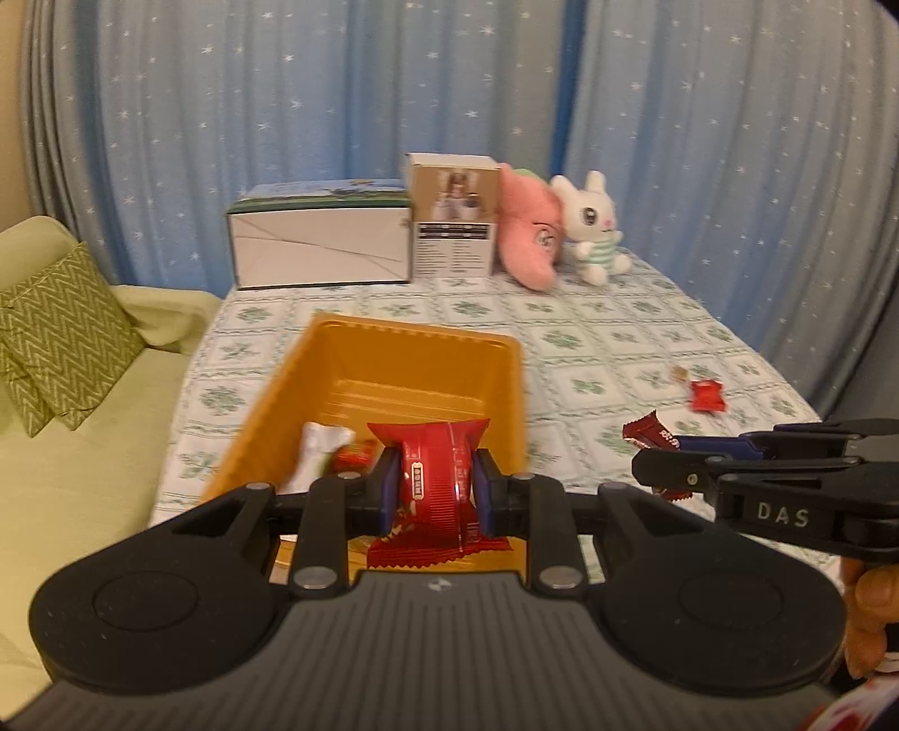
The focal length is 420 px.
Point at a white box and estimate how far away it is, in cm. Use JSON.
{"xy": [321, 242], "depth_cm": 58.1}
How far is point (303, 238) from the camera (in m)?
0.575
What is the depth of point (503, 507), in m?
0.096
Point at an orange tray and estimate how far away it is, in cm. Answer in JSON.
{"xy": [393, 349], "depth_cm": 43.0}
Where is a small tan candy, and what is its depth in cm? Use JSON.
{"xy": [680, 373], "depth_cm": 48.7}
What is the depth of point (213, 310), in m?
0.949
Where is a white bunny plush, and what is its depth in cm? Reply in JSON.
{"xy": [593, 225], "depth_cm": 63.1}
